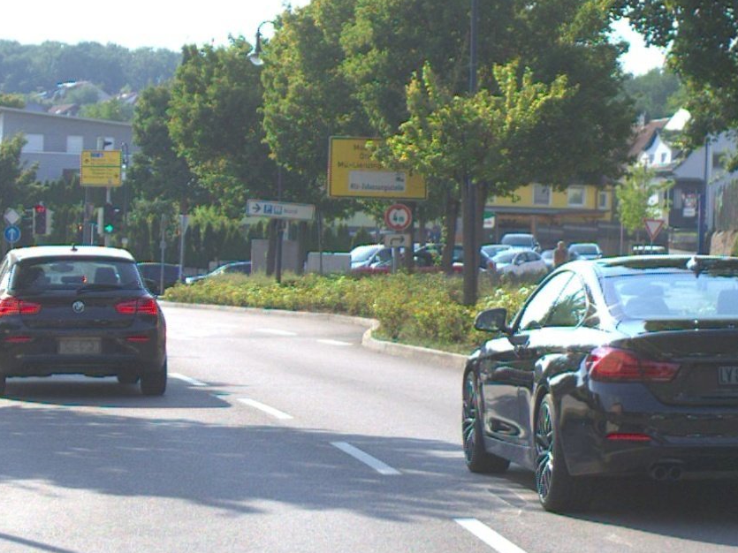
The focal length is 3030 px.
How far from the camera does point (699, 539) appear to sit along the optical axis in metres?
15.3

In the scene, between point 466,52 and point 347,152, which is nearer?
point 466,52

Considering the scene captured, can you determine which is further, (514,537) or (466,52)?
(466,52)

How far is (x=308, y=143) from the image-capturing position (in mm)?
71327

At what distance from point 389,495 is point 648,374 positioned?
259 centimetres

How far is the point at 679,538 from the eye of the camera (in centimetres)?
1527

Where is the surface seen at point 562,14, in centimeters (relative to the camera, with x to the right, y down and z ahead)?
(328, -442, 5152)

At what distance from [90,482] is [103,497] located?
1169mm

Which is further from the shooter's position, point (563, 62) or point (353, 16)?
point (353, 16)

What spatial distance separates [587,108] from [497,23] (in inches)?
321

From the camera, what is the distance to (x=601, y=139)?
51.3m

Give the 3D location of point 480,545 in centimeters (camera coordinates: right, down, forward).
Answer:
(54, 131, 1487)

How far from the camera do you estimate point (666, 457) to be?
15.3 meters

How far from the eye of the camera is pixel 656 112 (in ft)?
206

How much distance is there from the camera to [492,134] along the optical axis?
43.1 metres

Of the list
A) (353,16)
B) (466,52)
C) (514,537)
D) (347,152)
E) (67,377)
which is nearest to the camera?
(514,537)

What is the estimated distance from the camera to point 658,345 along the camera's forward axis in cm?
1543

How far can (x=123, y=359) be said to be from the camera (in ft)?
92.2

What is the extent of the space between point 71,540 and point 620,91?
37158mm

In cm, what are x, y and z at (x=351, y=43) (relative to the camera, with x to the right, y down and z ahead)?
(-35, -471, 6184)

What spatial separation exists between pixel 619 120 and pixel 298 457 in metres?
33.1

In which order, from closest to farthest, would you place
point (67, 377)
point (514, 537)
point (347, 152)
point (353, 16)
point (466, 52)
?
point (514, 537), point (67, 377), point (466, 52), point (353, 16), point (347, 152)

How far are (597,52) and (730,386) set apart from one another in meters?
36.3
